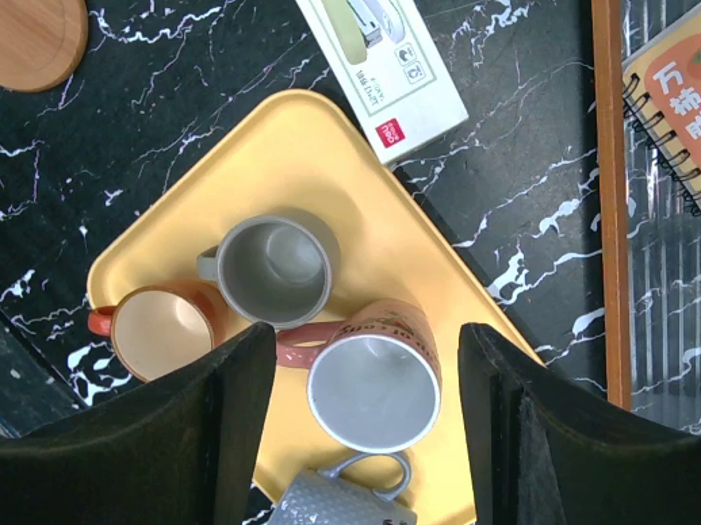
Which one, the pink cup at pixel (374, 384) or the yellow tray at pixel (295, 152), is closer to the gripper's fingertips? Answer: the pink cup
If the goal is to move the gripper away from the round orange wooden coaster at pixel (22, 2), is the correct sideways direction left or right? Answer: right
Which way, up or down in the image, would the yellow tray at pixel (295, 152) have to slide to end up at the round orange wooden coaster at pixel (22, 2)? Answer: up
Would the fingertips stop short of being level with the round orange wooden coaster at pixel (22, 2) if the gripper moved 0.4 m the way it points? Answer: nope
